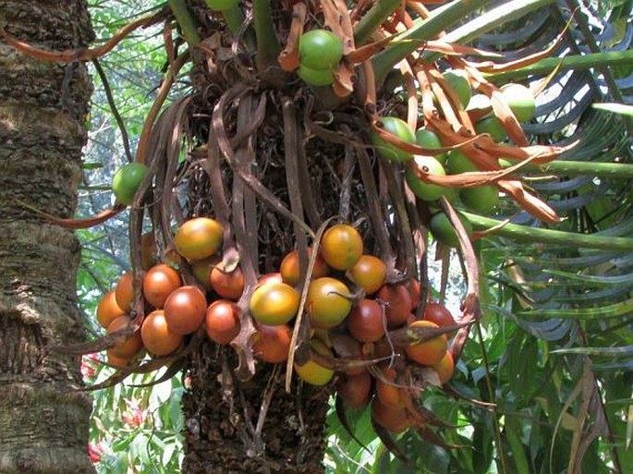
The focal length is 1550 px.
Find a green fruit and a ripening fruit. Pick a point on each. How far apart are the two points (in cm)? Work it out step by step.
Green fruit: pixel (399, 133), depth ≈ 145.9 cm
Ripening fruit: pixel (185, 309), depth ≈ 140.4 cm
Gap in the image plane ≈ 25.6 cm
Depth gap = 145.9 − 140.4 = 5.5 cm
Distance = √(gap in the image plane² + depth gap²) = √(25.6² + 5.5²) = 26.2 cm
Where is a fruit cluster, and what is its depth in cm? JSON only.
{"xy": [274, 309], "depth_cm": 136.2}
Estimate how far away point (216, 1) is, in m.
1.467
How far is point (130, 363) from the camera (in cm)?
149.3
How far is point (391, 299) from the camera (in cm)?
143.3
